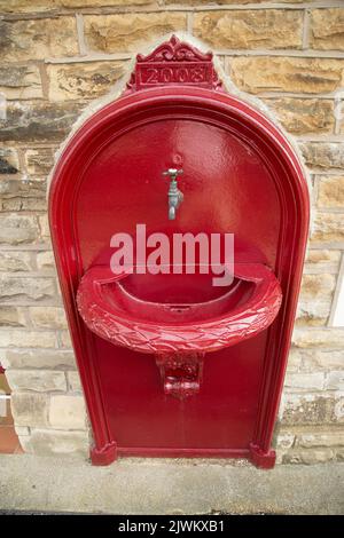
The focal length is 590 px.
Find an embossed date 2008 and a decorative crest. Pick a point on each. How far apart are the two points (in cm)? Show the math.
Embossed date 2008: pixel (174, 74), depth ≈ 182.7 cm
Decorative crest: pixel (174, 68), depth ≈ 181.9 cm
Difference in the image plane ≈ 1.8 cm
Depth difference = 182.7 − 181.9 = 0.8 cm
Total distance = √(difference in the image plane² + depth difference²) = √(1.8² + 0.8²) = 2.0 cm
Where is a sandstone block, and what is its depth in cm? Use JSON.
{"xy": [250, 29], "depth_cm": 179.2}
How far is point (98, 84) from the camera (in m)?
1.870
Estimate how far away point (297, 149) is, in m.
1.919
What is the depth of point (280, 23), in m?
1.785
